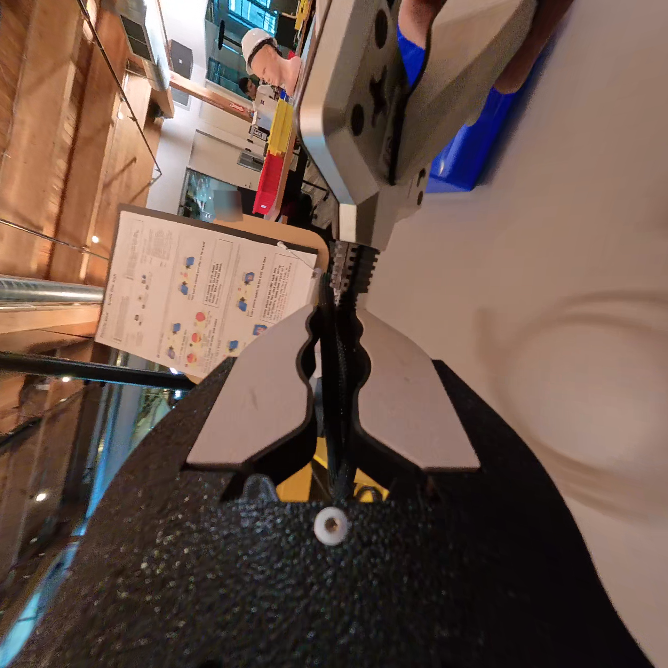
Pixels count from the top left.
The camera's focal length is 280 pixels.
<question>Please determine how far apart point (607, 37) and point (358, 192) are. Use metres.</question>
<answer>The direct distance between point (607, 37) and point (358, 192) works out to 0.309 m.</answer>
<question>How far back from the lens is point (258, 386) in metres?</question>
<answer>From where the picture was taken, point (258, 386) is about 0.082 m away.</answer>
<question>Work out how far point (607, 37) is from the camera's viewpoint. Use metres.</question>
<answer>From where the picture was taken, point (607, 37) is about 0.225 m away.</answer>
<question>Give me the depth of point (388, 410). Use metres.</question>
<answer>Point (388, 410) appears at a camera distance of 0.076 m.</answer>
<question>For this photo, is point (32, 348) or point (358, 192) closer to the camera?</question>
<answer>Measured from the camera, the closer of point (32, 348) and point (358, 192) is point (358, 192).</answer>
<question>Can you tell how far point (585, 514) is from the camera in metres?</question>
<answer>Point (585, 514) sits 0.181 m from the camera.</answer>
<question>Quick one: depth of point (613, 333) in metres?</question>
<answer>The camera sees point (613, 333) at a depth of 0.186 m.</answer>
